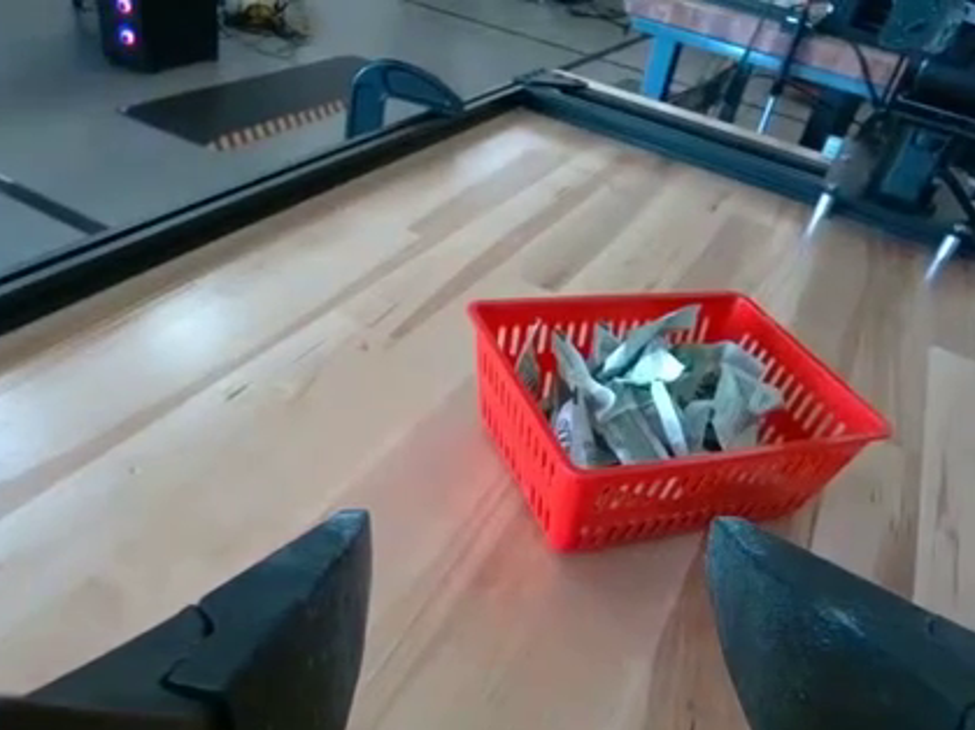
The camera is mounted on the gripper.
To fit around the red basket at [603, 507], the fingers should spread 0.156 m.
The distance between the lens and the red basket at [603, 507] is 0.281 m.
